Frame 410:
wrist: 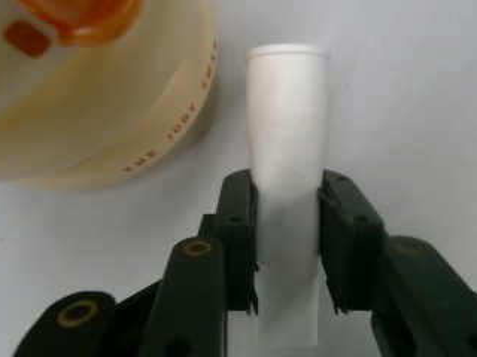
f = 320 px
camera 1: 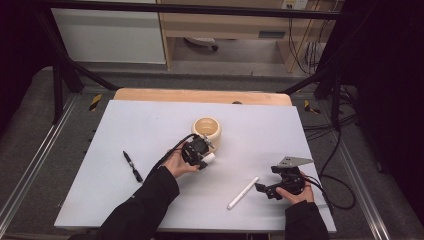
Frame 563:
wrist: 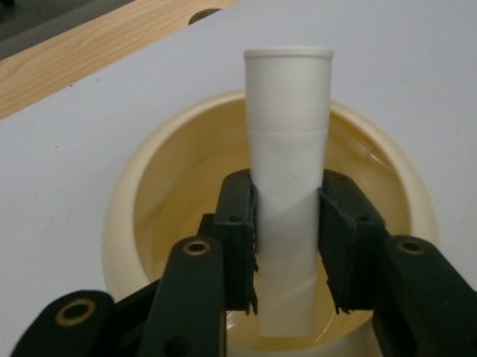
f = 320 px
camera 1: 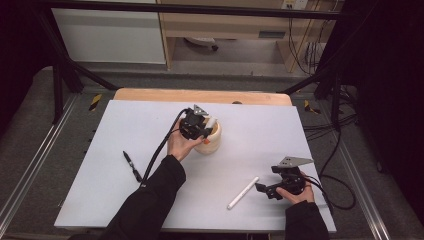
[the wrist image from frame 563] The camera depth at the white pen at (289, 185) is 3.4 inches.
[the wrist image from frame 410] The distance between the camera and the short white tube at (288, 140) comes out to 3.2 inches.
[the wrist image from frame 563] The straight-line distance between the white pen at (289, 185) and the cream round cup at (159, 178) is 1.9 inches.
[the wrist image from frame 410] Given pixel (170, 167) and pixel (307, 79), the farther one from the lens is pixel (170, 167).
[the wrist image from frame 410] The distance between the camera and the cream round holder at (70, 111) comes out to 2.6 inches.
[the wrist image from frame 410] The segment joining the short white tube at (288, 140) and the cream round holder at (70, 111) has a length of 1.9 inches.
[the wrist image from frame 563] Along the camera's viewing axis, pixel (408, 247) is 2.8 inches out.
